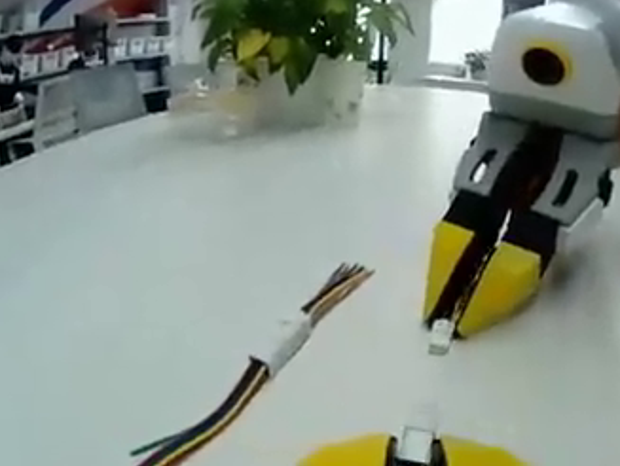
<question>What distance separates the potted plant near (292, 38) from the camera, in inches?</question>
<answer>22.6 inches</answer>
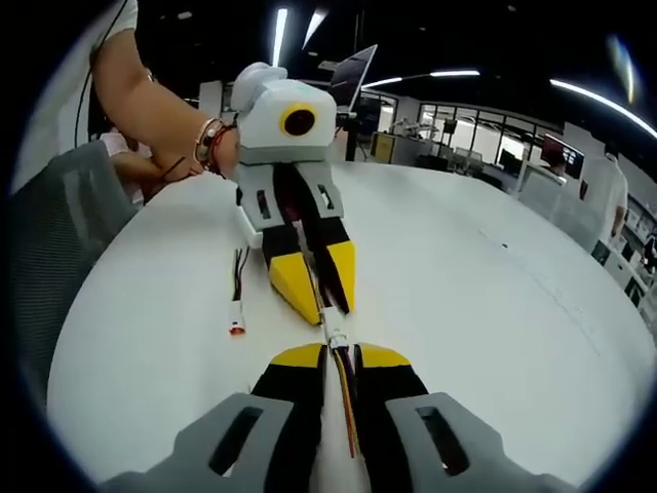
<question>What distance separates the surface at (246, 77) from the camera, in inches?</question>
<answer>4.6 inches</answer>
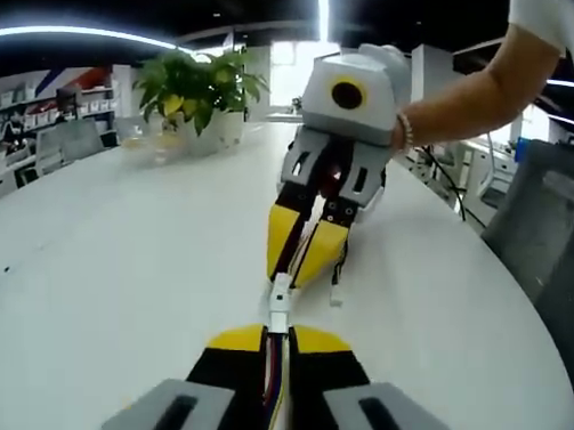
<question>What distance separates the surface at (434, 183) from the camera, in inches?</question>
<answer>115.6 inches</answer>
